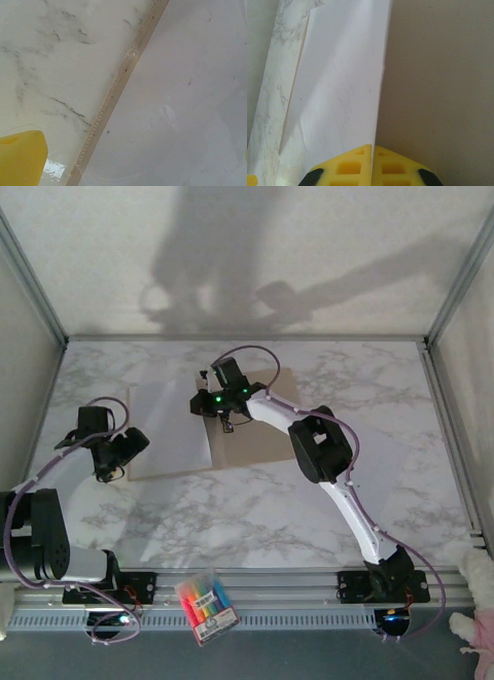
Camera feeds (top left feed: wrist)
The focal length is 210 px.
* **the white sheet at <200, 83> distance from fingertips (cm):** 6.3
